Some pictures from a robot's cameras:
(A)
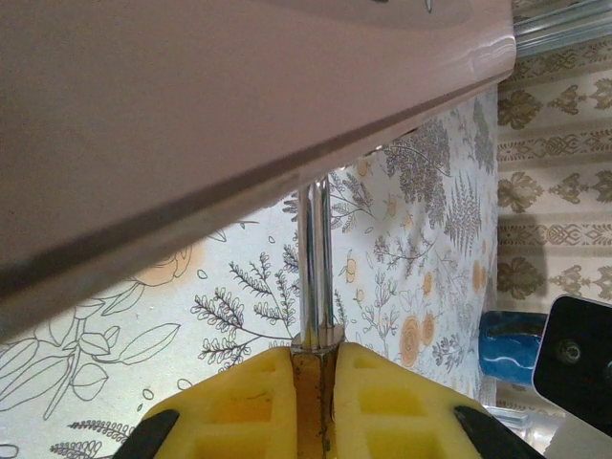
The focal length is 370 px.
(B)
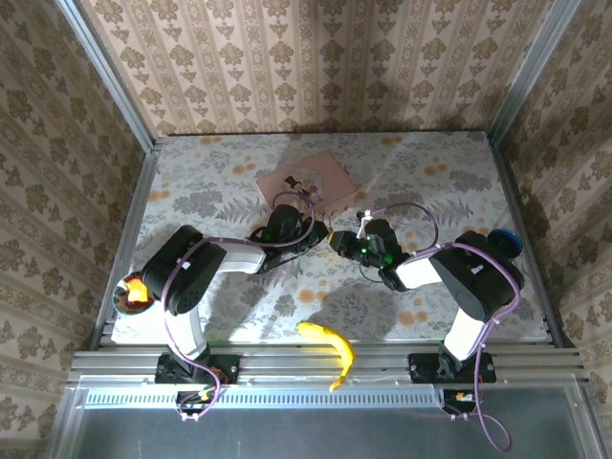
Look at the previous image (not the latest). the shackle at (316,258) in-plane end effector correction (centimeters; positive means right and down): [0, -3]
